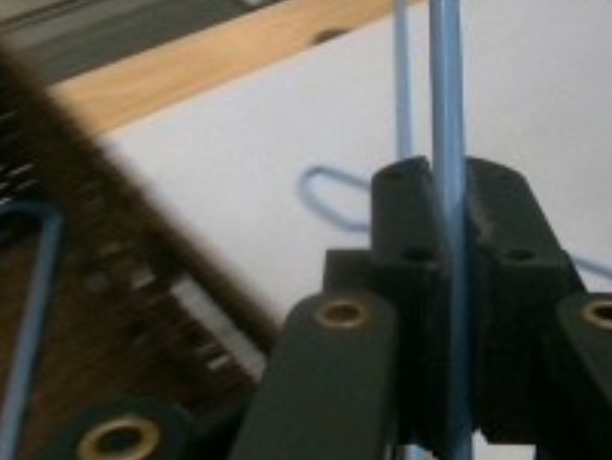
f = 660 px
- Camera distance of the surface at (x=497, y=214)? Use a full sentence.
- From where the picture was taken, the surface at (x=497, y=214) is about 97 mm away.
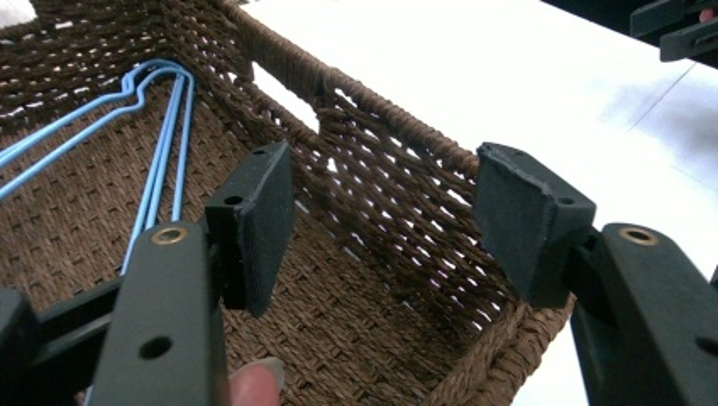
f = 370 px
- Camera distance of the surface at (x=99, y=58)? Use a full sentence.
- From where the picture was taken, the surface at (x=99, y=58) is about 313 mm away.
